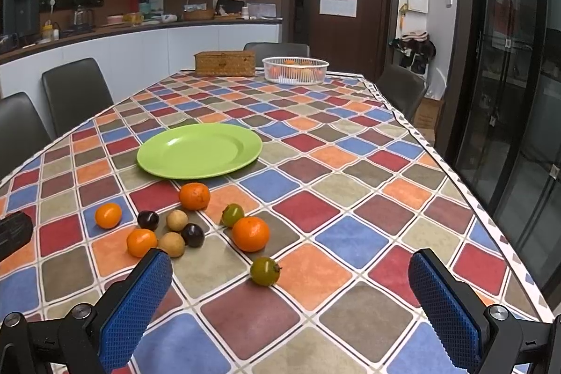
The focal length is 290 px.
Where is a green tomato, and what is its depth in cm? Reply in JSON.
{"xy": [264, 269], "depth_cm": 25.0}
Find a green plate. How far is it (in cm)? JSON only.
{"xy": [196, 151], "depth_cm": 49.5}
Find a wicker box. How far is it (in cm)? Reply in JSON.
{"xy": [209, 62], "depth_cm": 110.7}
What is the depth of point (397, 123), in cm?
71.0
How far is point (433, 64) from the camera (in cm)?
203.1
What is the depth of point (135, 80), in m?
1.60
